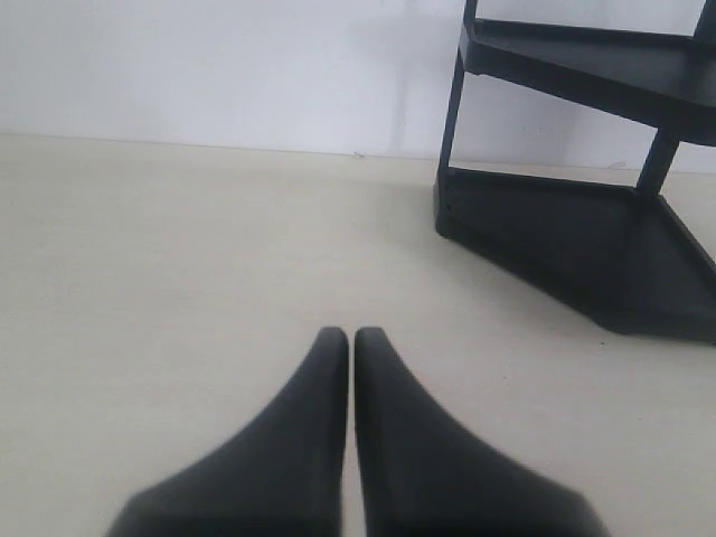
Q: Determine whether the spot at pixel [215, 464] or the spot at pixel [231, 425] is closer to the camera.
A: The spot at pixel [215, 464] is closer.
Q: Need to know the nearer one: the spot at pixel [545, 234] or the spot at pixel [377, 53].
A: The spot at pixel [545, 234] is nearer the lens.
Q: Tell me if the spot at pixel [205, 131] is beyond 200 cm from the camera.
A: Nope
